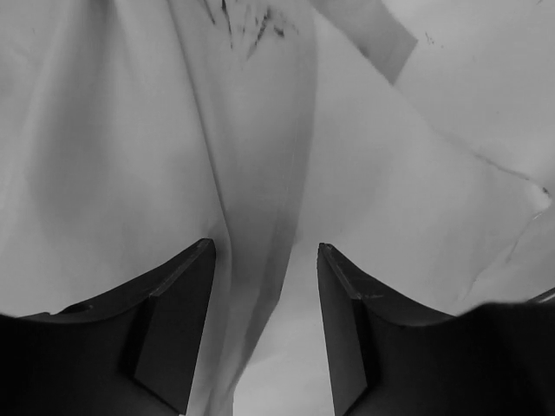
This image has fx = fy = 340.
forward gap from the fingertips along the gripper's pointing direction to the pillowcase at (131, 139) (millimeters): 45
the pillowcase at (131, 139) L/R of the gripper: left
